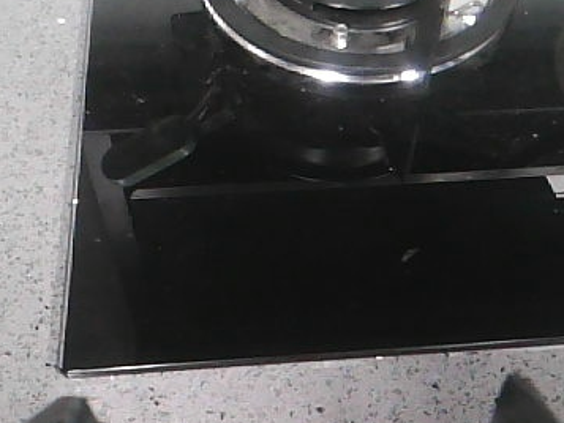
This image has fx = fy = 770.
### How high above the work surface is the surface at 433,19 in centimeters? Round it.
approx. 3 cm

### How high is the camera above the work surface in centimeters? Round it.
approx. 28 cm

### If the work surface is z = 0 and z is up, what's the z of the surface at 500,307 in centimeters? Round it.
approx. 0 cm

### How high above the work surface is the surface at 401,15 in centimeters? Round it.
approx. 2 cm

